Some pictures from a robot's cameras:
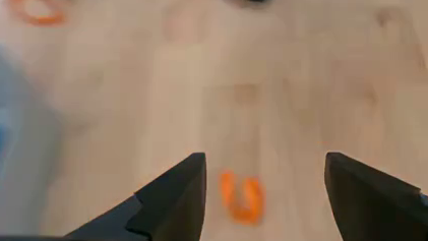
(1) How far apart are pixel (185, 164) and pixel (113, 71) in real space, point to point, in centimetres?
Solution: 23.2 centimetres
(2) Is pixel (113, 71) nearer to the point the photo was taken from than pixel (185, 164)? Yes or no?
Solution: no
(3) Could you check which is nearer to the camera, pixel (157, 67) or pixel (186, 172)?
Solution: pixel (186, 172)
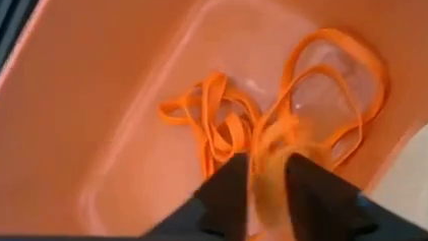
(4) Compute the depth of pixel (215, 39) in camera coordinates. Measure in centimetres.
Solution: 18.8 centimetres
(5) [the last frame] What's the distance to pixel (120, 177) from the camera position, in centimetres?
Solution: 20.5 centimetres
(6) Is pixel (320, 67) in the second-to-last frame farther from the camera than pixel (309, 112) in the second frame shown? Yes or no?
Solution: yes
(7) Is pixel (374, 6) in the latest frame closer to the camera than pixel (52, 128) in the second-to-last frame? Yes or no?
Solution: yes
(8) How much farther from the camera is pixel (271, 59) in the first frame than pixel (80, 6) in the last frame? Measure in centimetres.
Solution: 14.3 centimetres
